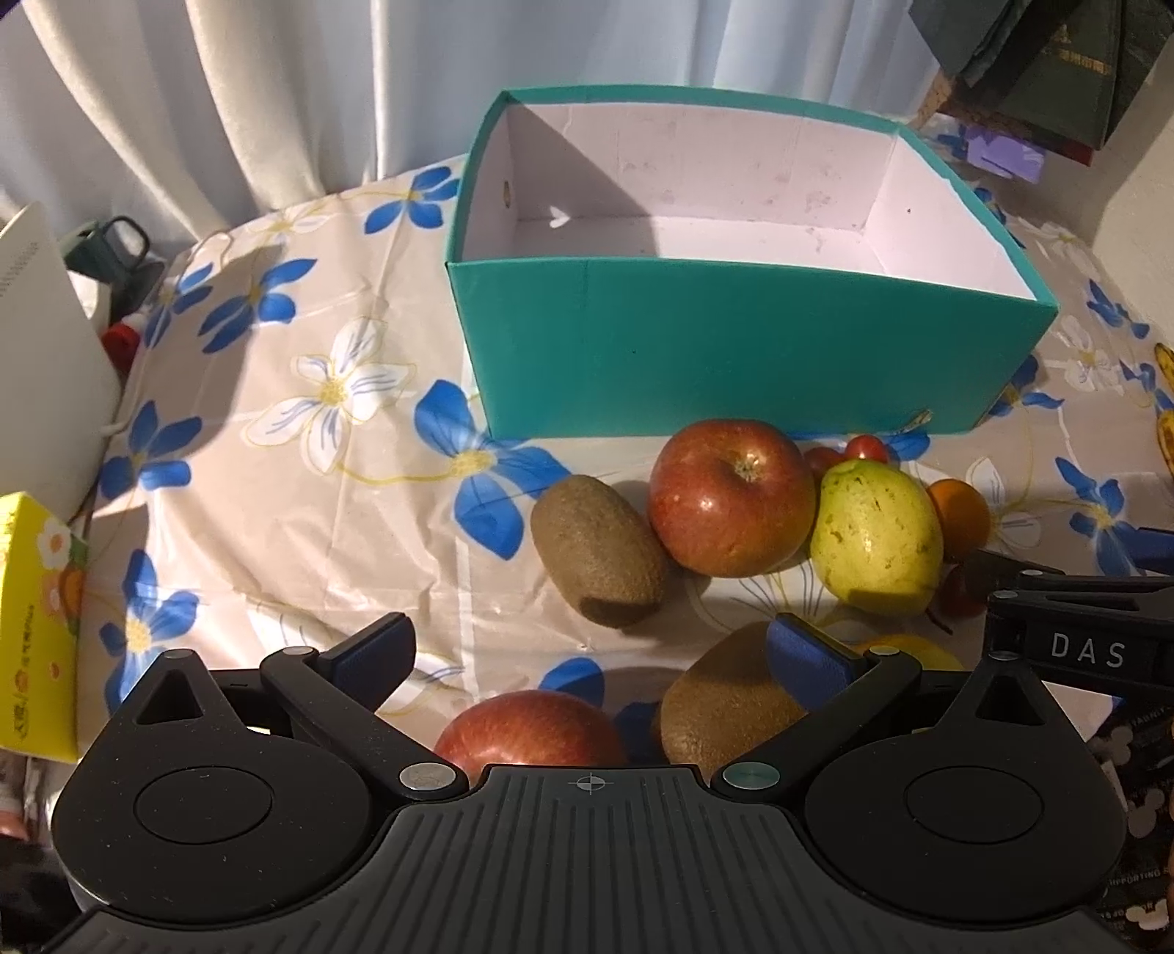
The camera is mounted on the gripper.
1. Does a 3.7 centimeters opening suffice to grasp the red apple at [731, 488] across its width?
No
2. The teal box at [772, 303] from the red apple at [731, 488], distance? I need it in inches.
Roughly 2.9 inches
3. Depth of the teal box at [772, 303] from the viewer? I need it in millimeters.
Roughly 193 millimeters
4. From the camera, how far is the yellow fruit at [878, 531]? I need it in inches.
Roughly 7.4 inches
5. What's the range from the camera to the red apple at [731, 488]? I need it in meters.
Roughly 0.195 meters
